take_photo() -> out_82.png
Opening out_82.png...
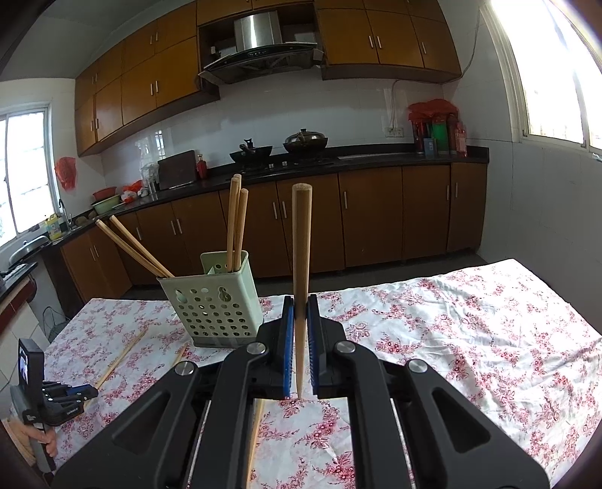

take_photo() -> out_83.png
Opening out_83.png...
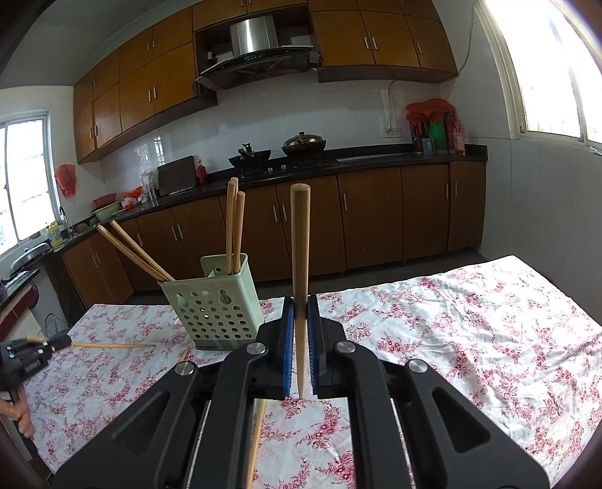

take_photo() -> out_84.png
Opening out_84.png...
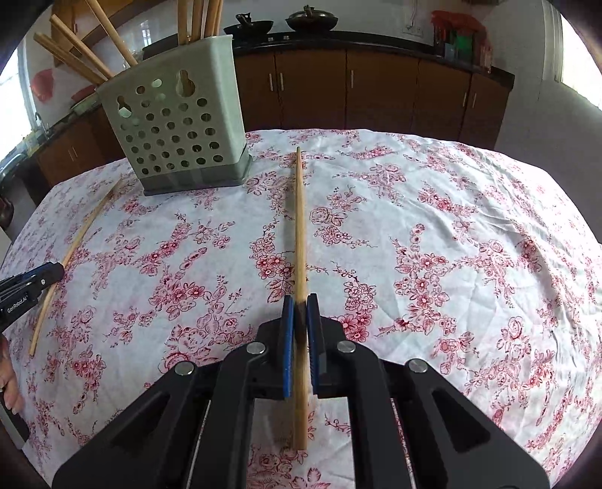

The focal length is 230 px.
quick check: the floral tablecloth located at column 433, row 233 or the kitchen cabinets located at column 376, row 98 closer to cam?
the floral tablecloth
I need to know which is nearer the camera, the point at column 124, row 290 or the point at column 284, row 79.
the point at column 124, row 290
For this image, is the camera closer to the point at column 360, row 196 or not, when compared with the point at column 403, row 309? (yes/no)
no
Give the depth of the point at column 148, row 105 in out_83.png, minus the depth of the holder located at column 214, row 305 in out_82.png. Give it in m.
1.00 metres
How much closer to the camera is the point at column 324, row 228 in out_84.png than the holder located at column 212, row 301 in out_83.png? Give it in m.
0.12 metres
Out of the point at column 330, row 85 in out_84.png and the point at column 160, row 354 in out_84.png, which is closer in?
the point at column 160, row 354 in out_84.png
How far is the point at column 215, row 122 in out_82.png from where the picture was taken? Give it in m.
about 1.70 metres
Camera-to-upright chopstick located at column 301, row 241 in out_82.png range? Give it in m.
about 0.10 metres
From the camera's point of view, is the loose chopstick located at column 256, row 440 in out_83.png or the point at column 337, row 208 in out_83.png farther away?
the point at column 337, row 208 in out_83.png
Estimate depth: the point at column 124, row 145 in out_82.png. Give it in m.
about 1.76 metres
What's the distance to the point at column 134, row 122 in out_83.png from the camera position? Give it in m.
about 1.35 metres
